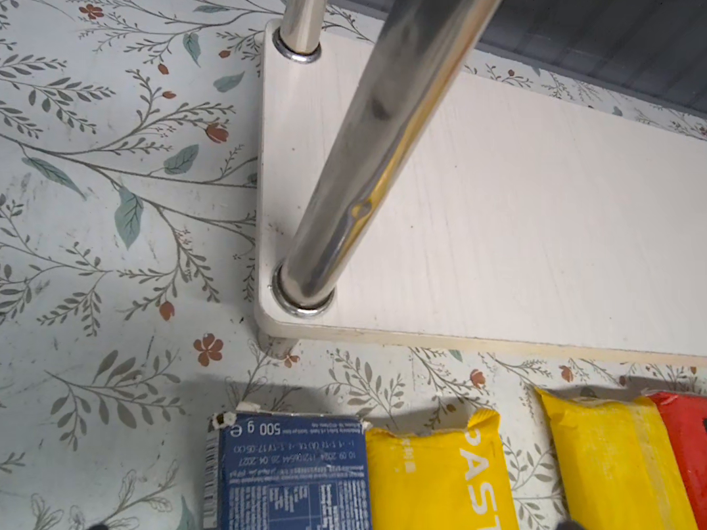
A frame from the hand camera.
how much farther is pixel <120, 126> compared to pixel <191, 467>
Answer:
78 millimeters
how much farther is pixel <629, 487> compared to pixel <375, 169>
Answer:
135 millimeters
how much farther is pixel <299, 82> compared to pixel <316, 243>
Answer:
105 millimeters
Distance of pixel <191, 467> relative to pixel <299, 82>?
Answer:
210 millimeters
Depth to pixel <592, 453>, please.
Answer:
271 millimeters
